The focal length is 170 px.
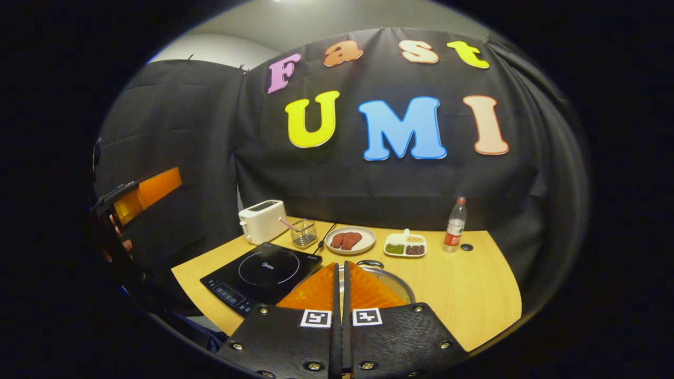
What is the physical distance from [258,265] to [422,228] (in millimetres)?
684

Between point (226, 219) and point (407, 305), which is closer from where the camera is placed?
point (407, 305)

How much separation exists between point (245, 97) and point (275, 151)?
62.2cm

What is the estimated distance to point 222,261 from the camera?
1.673ft

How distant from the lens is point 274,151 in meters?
0.942

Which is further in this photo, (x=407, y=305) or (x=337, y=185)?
(x=337, y=185)

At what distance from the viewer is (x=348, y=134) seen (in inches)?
29.18

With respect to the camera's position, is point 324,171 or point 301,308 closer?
point 301,308

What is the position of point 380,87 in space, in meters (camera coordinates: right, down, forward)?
(0.193, -0.549, 0.611)

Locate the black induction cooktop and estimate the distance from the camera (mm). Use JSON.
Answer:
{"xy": [261, 272], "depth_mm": 418}

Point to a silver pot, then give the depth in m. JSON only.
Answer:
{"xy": [398, 282], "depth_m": 0.340}

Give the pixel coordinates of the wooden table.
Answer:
(463, 295)

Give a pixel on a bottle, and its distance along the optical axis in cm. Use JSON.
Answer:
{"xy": [455, 217], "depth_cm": 47.2}

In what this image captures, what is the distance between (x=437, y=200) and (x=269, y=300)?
72.0 centimetres

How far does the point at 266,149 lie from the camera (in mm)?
960

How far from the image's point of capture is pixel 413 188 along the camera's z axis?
2.206 feet

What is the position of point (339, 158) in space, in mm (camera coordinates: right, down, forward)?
(4, -192, 790)

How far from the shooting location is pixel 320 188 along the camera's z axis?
2.871 ft

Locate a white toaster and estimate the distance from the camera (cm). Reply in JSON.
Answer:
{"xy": [261, 221], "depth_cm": 68.2}

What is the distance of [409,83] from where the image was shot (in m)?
0.551

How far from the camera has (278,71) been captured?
79.9 centimetres

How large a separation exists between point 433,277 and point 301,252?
17.39 inches

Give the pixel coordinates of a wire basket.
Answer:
(304, 233)
